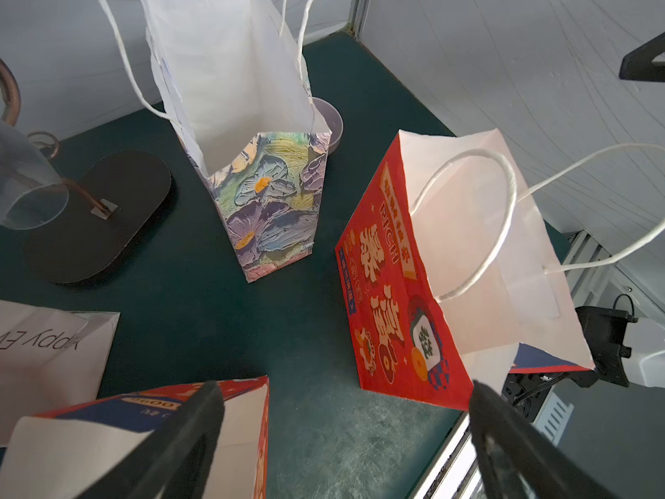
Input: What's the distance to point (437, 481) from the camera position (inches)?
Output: Point (437, 481) lies at roughly 15.1 inches from the camera.
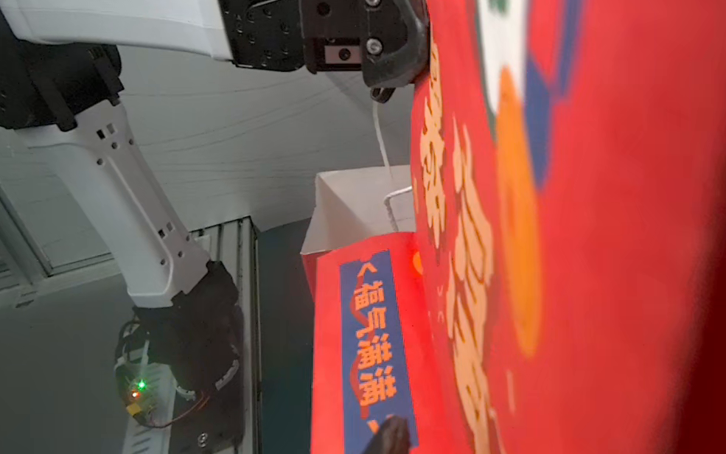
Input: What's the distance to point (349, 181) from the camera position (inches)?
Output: Point (349, 181) lies at roughly 19.7 inches from the camera.
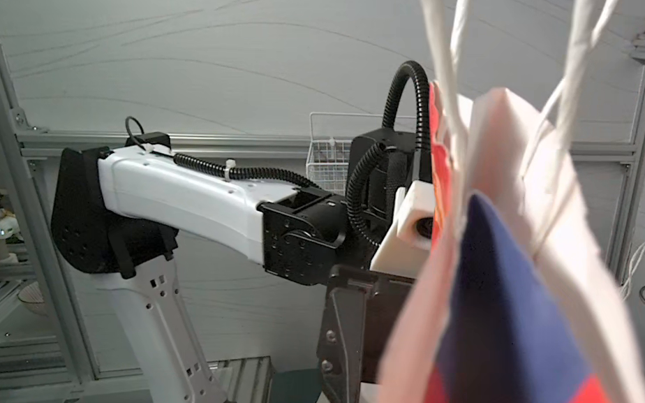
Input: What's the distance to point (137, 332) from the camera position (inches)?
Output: Point (137, 332) lies at roughly 22.1 inches from the camera.
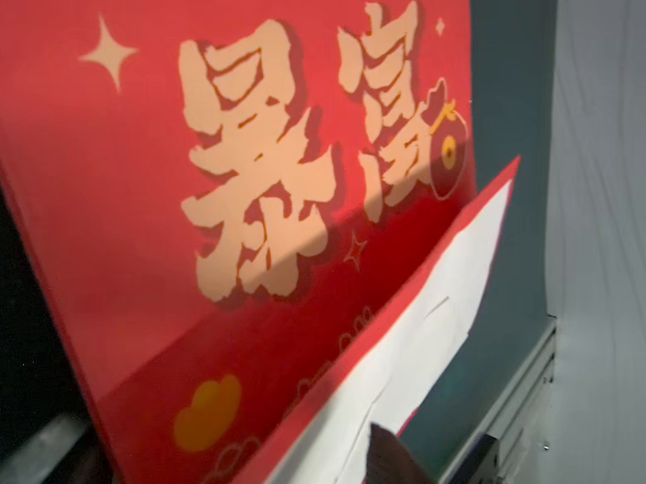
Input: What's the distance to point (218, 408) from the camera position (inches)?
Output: Point (218, 408) lies at roughly 4.5 inches from the camera.
